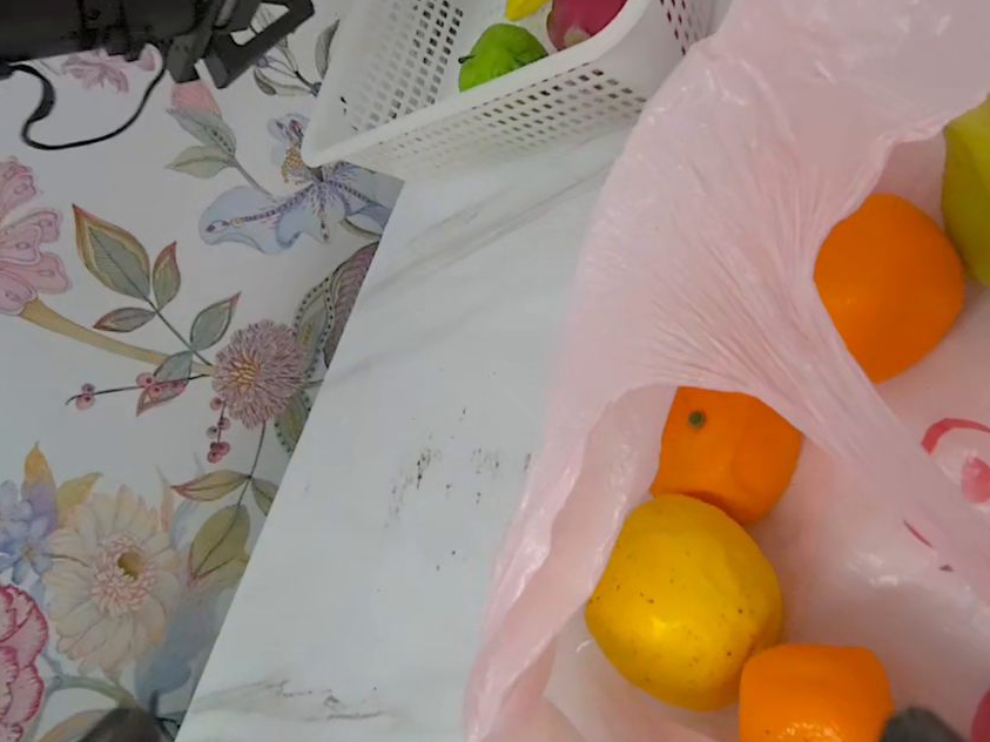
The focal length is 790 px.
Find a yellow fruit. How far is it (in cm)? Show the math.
Position in the image: (682, 613)
Endpoints: (628, 680), (740, 527)
Size in the image = √((740 - 628)² + (680 - 527)²) = 190 px
Actual size ≈ 7.3 cm
Depth = focal length · actual size / size in the image = 790 · 7.3 / 190 = 30.4 cm
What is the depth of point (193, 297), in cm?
68.7
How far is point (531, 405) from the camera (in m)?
0.496
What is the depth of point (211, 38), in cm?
40.8
